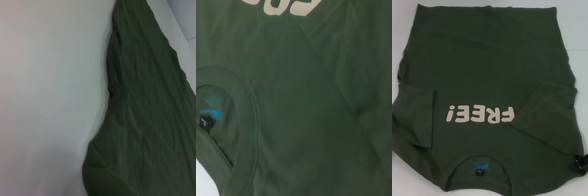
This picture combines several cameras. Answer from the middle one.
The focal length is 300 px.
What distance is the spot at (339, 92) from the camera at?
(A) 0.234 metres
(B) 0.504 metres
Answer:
A
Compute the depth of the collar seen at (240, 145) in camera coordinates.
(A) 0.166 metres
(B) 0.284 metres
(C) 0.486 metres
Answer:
B
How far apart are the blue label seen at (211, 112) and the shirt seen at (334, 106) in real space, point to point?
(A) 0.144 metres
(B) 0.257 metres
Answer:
A
